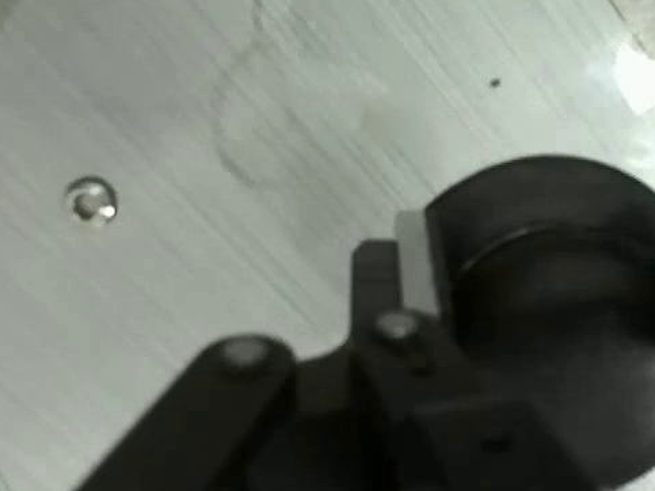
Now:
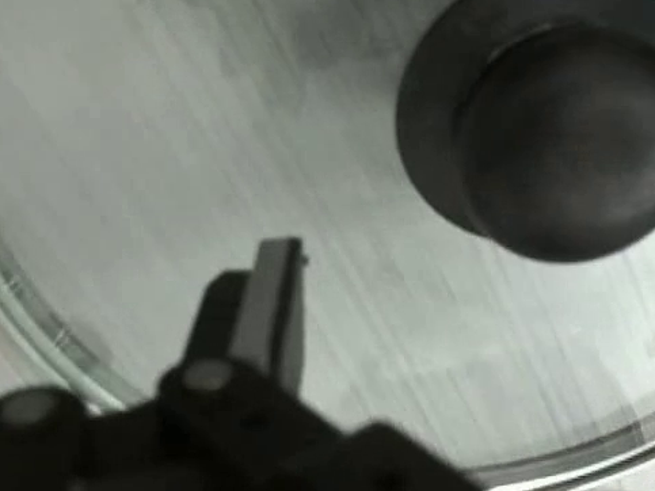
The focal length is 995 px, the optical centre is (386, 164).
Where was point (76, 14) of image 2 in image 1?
out of view
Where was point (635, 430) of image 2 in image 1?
out of view
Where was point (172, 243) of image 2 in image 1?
out of view
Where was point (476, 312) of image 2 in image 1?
hidden
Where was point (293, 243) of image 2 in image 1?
on the gripper
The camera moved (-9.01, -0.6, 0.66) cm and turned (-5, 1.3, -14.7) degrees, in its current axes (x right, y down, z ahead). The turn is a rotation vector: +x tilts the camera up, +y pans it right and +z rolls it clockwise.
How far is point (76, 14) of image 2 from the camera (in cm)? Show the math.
Match in image 1: out of view, so can't triangulate
Depth ≈ 21.2 cm
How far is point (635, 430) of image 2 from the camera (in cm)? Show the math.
Match in image 1: out of view, so can't triangulate
Depth ≈ 28.4 cm
